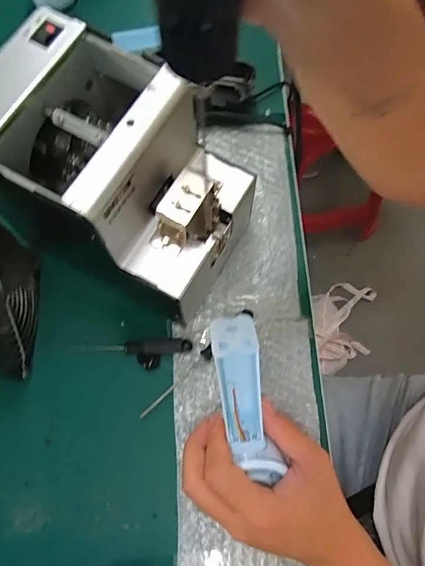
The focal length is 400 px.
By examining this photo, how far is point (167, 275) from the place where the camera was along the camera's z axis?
31.1 cm

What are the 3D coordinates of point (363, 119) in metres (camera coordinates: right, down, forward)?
(0.080, -0.084, 0.225)

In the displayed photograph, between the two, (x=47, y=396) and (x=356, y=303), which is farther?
(x=356, y=303)

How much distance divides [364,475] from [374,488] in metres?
0.027

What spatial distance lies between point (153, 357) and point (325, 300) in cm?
85.9

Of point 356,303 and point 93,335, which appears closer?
point 93,335

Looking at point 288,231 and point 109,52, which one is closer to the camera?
point 109,52

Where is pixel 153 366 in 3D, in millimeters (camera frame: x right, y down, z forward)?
(-52, 76, 359)

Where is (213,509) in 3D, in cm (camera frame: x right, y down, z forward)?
(0.0, 15.3, 25.5)

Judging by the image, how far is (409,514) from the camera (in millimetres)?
353

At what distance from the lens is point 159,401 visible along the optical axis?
0.347 metres

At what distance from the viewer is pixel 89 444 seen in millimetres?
338

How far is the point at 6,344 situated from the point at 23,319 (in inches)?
1.06

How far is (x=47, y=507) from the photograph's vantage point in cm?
31.4

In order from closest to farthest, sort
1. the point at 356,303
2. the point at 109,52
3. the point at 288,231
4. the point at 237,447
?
the point at 237,447, the point at 109,52, the point at 288,231, the point at 356,303

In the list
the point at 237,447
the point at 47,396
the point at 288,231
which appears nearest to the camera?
the point at 237,447

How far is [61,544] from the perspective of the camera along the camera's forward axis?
29.8 centimetres

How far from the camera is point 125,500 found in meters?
0.319

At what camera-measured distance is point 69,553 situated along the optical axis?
294mm

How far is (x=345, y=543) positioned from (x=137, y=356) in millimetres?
223

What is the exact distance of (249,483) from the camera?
249mm

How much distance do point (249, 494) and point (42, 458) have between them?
0.622 feet

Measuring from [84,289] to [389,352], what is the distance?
0.977m
